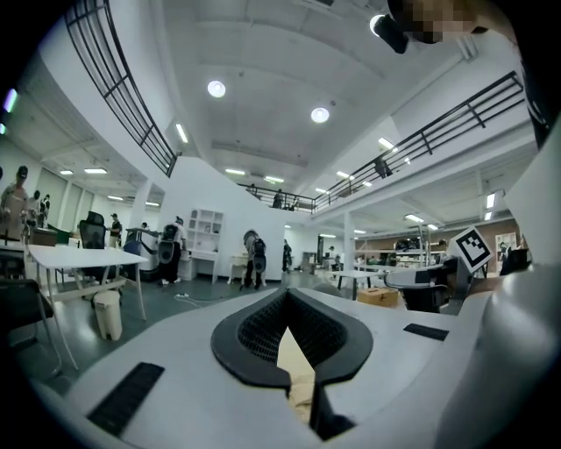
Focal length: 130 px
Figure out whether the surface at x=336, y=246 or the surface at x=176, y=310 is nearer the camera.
The surface at x=176, y=310.

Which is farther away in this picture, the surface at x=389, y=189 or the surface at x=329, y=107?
The surface at x=329, y=107.

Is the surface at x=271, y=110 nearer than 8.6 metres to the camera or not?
Yes.

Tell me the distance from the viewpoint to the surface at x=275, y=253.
4.08 metres.

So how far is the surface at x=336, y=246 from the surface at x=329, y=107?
6.70 metres.

